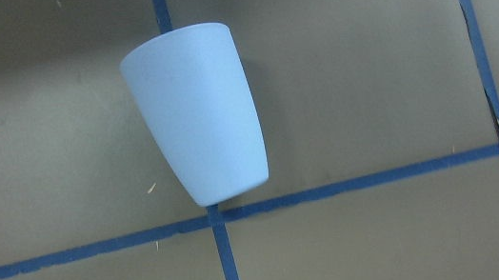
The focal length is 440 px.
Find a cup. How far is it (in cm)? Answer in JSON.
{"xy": [198, 111], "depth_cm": 27.3}
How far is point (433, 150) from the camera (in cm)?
35.3
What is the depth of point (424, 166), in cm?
35.2
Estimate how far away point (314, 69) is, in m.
0.350
